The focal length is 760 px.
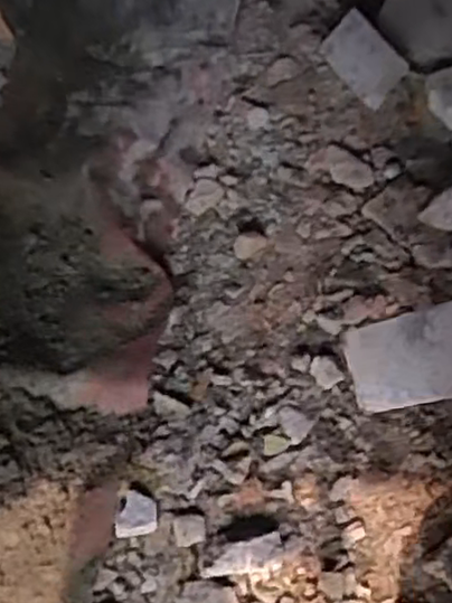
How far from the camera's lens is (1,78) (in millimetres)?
1930

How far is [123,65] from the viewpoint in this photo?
1.973m

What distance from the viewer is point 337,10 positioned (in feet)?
6.424

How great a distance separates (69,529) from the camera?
4.604ft

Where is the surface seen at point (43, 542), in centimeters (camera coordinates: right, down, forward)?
(-32.7, 43.3, 139.3)

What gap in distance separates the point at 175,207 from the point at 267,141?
0.934 ft

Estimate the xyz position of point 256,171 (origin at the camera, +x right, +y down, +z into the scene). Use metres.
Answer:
(0.075, -0.307, 1.818)

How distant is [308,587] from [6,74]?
1.400m

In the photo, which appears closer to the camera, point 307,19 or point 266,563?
point 266,563

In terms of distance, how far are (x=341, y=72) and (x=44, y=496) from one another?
117.2 centimetres

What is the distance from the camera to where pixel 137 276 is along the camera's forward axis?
1.657 m

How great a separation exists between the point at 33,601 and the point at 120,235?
2.484ft

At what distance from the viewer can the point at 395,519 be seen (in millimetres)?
1327

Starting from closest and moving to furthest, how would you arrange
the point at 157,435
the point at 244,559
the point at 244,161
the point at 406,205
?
the point at 244,559, the point at 157,435, the point at 406,205, the point at 244,161

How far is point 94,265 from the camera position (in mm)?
1694

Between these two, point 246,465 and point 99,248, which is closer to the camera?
point 246,465

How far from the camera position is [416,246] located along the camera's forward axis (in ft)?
5.343

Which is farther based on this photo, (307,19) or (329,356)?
(307,19)

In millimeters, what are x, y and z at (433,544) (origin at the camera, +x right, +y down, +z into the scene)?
(358, 418, 1286)

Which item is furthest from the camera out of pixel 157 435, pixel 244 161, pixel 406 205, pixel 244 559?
pixel 244 161

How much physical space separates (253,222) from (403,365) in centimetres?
105.6

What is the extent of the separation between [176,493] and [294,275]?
1.761 feet

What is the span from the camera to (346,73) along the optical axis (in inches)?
72.23
